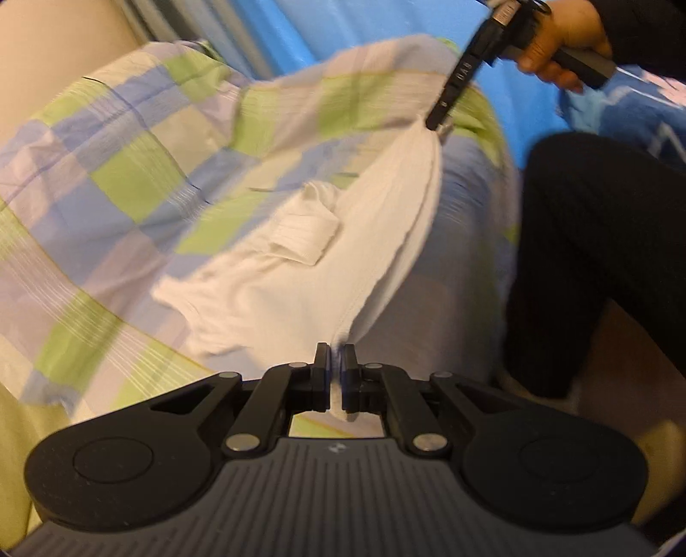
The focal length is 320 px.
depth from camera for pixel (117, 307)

Maybe 48 cm.

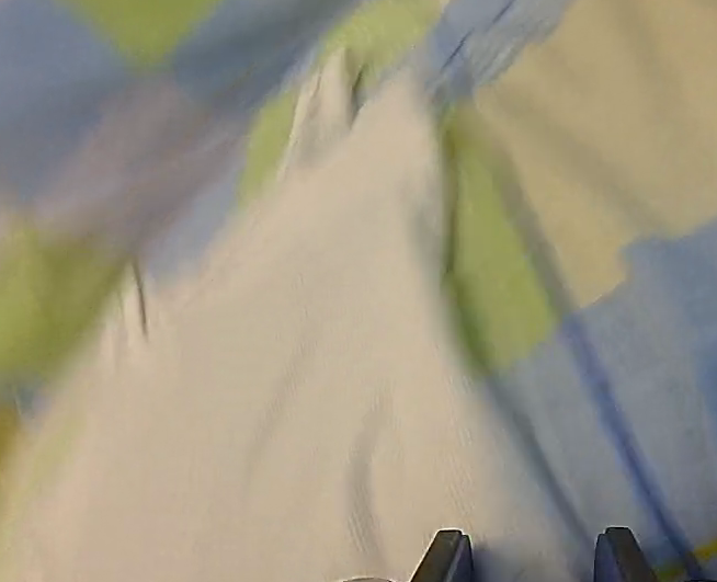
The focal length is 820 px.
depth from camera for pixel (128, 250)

Maybe 69 cm.

